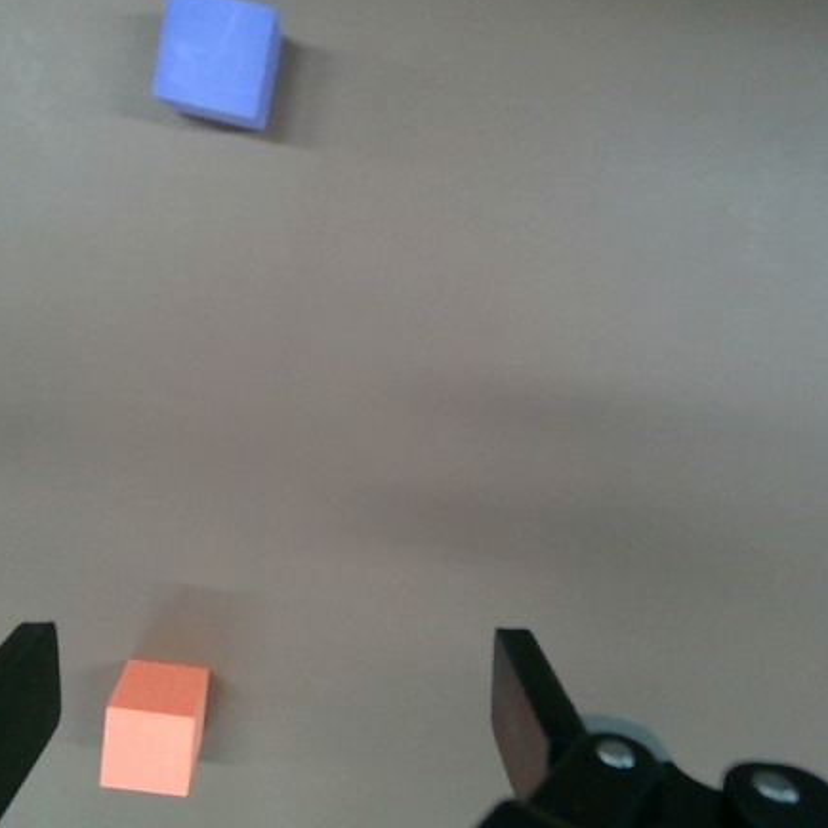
Depth to the blue block at (218, 56), please. Measure in millimetres. Leave out the unit.
Answer: 410
What would it take, sideways and vertically, for the arm to point at the blue block at (218, 56) in millimetres?
Answer: 49 left / 206 up
